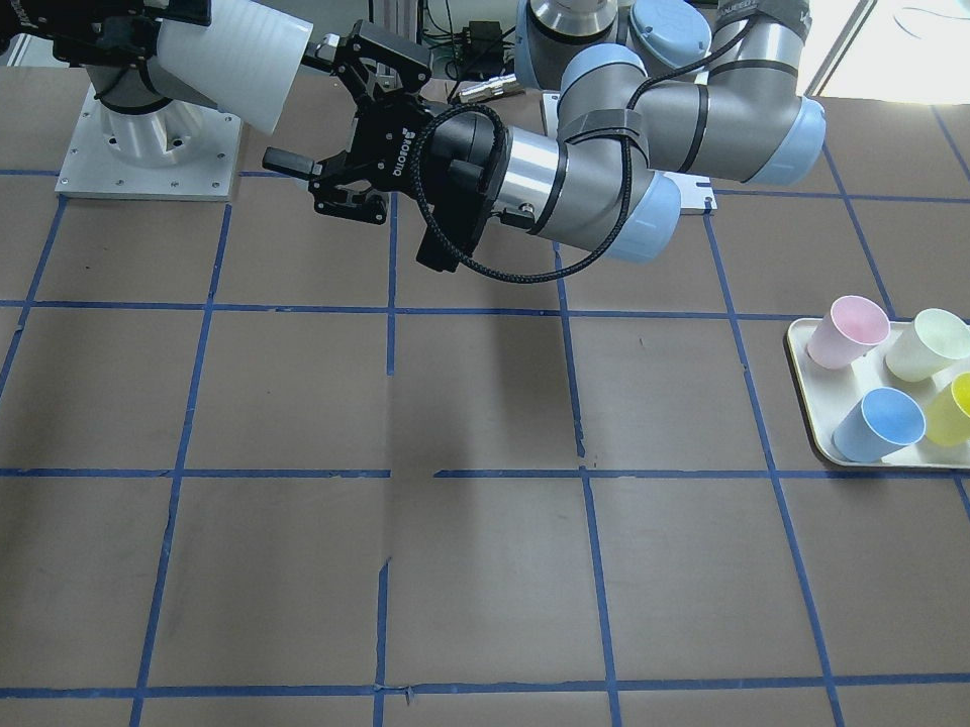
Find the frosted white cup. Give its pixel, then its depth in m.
(244, 63), 0.448 m
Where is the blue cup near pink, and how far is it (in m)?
(885, 419), 0.876 m
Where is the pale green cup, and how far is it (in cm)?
(937, 338), 93.3 cm
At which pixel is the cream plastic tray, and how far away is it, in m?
(863, 414), 0.843 m
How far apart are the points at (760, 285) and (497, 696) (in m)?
0.678
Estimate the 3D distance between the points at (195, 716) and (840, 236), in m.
1.087
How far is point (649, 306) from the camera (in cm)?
99.1
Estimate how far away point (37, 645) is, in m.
0.740
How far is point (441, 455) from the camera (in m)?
0.867
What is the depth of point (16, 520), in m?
0.801
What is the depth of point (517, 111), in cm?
117.4
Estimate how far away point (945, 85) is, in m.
2.716
